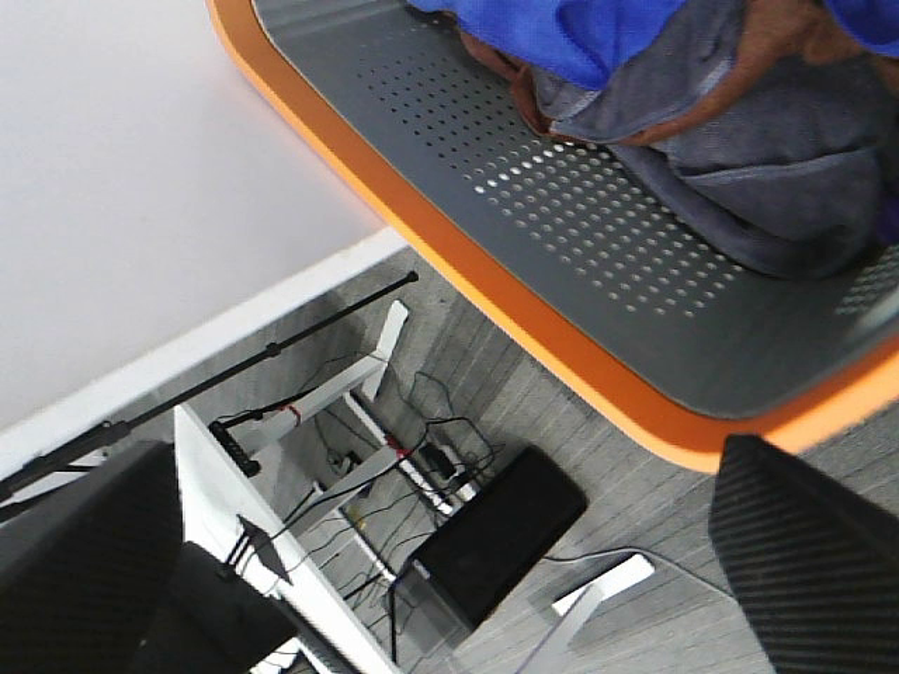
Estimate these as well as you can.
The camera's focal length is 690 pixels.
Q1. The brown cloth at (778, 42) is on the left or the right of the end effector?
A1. I'd say right.

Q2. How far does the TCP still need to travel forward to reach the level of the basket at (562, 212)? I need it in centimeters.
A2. Approximately 27.2 centimeters.

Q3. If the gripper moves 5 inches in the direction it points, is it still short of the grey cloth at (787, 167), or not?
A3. yes

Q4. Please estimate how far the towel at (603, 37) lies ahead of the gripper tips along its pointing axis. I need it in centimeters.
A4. Around 27.2 centimeters to go.

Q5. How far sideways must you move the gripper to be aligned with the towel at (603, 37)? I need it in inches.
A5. Close to 3.2 inches to the right.

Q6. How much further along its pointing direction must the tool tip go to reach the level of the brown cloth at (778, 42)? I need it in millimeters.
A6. Close to 237 millimeters.

